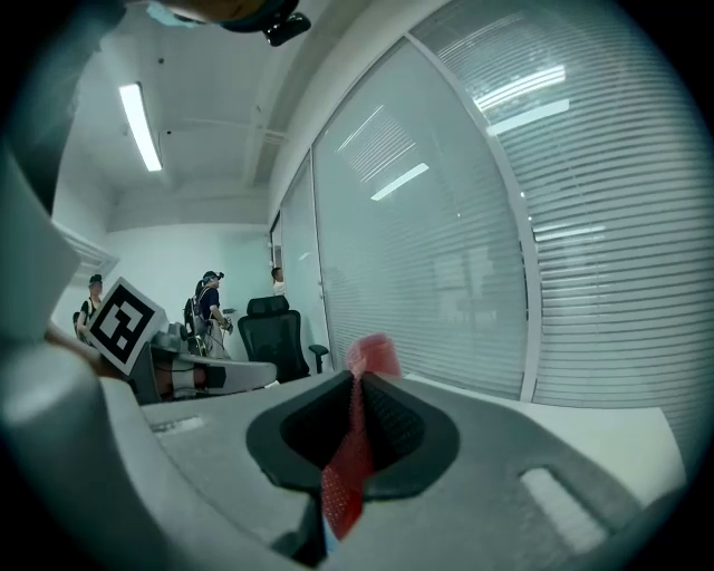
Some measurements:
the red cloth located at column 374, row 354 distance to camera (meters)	0.1
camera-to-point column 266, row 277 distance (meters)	2.9
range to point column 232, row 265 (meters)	2.5
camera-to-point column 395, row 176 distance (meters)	0.6
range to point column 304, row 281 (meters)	1.5
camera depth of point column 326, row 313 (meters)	1.2
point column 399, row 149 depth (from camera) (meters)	0.6
